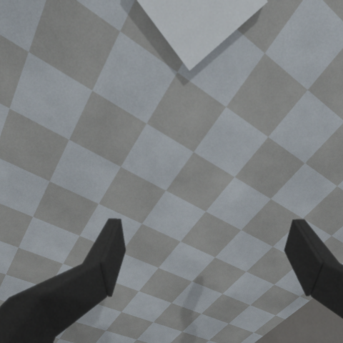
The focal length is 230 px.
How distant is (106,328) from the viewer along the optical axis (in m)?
0.257

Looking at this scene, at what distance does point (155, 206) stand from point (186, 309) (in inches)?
5.29

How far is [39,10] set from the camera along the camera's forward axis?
128 millimetres

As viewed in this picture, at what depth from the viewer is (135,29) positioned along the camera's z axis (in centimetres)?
13.0

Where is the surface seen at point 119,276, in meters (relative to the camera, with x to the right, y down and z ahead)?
(-0.048, 0.097, 0.220)

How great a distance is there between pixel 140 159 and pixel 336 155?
0.142m

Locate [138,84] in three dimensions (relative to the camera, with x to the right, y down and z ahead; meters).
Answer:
(-0.020, -0.052, 0.143)

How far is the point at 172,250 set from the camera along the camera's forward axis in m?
0.205

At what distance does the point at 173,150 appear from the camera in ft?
0.531

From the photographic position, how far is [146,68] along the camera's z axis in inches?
5.46

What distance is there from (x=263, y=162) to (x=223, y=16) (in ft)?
0.313

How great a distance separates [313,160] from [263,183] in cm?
3.9

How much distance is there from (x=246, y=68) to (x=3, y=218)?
205 mm

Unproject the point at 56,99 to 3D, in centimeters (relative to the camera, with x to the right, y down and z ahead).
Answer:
(-7.0, -4.4, 14.8)

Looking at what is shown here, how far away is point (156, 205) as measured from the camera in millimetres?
183

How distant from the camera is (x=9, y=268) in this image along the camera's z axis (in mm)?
216

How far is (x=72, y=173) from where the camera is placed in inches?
6.75
